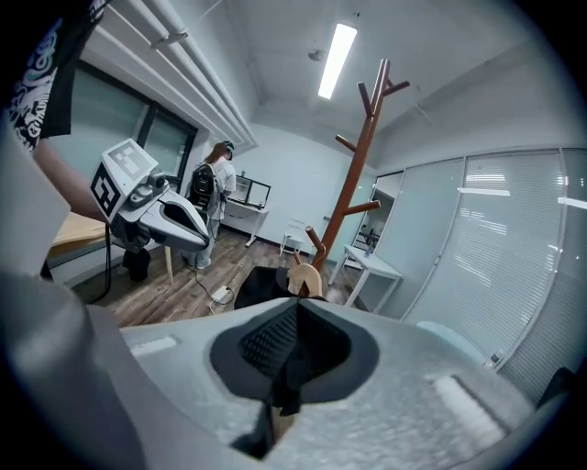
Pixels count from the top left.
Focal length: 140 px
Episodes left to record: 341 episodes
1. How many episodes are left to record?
341 episodes
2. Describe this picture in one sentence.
A wide-angle view from a gripper shows a room with a tall branching wooden stand, a person with a backpack near a desk, and another gripper-like device on the left.
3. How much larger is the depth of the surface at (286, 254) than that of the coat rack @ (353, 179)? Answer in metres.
2.68 meters.
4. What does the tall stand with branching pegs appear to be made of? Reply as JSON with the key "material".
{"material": "wood"}
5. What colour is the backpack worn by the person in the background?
The backpack is black.
